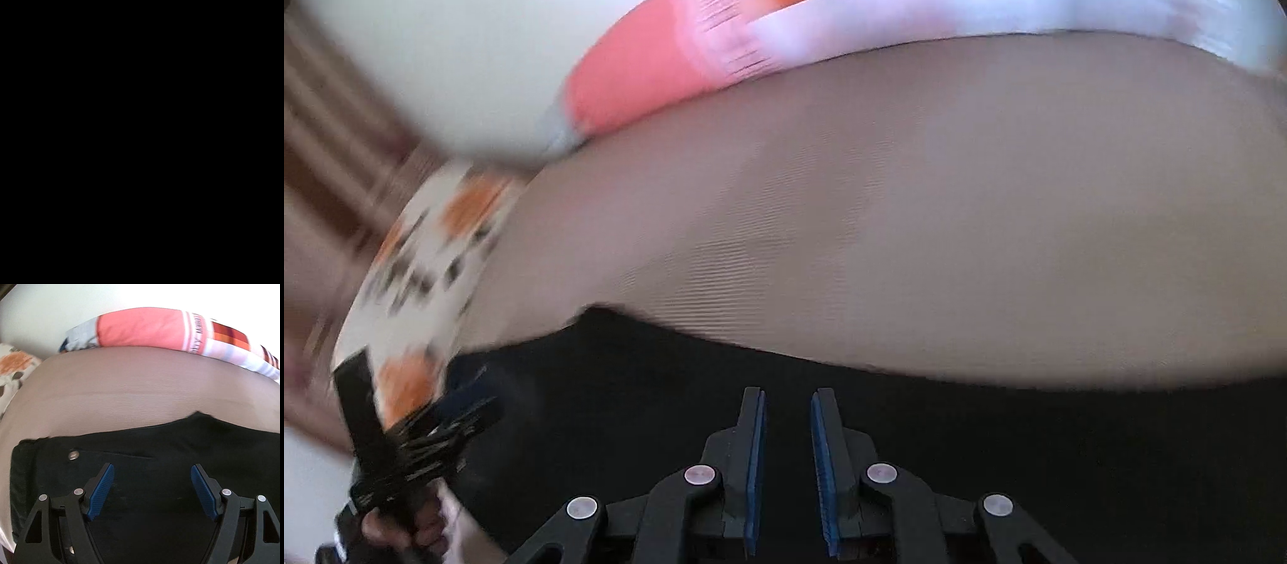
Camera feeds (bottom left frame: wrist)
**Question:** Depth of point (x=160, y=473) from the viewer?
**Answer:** roughly 15 cm

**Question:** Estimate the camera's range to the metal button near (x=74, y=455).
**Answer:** roughly 16 cm

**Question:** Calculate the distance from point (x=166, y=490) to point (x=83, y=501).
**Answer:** roughly 10 cm

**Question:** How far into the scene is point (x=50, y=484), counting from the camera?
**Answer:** roughly 14 cm

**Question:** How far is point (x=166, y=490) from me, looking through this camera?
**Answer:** roughly 14 cm

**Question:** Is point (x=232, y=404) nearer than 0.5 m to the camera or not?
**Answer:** yes

